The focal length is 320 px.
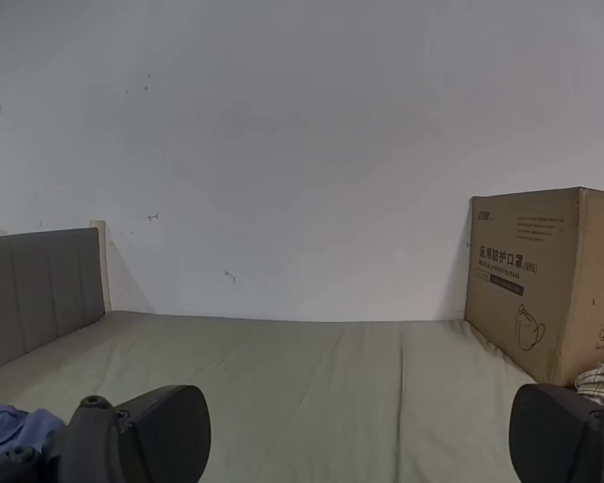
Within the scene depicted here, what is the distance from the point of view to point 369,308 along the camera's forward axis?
3.790 ft

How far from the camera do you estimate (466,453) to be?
1.309 ft

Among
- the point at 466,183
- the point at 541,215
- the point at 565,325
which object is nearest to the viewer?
the point at 565,325

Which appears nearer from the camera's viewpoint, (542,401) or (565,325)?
(542,401)

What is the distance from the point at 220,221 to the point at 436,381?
909 millimetres

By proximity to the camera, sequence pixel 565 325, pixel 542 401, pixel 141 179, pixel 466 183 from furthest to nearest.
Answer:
pixel 141 179, pixel 466 183, pixel 565 325, pixel 542 401

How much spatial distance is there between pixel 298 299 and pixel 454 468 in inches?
33.45

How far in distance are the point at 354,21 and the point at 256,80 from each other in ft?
1.519

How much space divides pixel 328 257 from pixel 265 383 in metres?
0.566

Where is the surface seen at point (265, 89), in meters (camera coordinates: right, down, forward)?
(-0.155, -0.576, 1.124)

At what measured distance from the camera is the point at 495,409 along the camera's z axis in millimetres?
511

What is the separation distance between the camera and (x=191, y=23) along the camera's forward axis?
1.125m

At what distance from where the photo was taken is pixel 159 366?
75.8cm

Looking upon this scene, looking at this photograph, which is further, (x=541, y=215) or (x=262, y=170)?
(x=262, y=170)

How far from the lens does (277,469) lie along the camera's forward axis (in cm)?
41.5

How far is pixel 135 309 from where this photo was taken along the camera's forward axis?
1234 millimetres

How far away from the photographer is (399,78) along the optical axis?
1.074 meters

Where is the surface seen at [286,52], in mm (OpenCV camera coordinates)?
(-85, -737, 1104)

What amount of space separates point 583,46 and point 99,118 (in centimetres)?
229.9

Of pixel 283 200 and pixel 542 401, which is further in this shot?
pixel 283 200

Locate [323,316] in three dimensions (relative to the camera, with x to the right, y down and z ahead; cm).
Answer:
(7.7, 28.3, 117.0)

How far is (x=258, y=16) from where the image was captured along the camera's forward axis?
3.607ft

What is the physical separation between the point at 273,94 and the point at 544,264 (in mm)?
1072
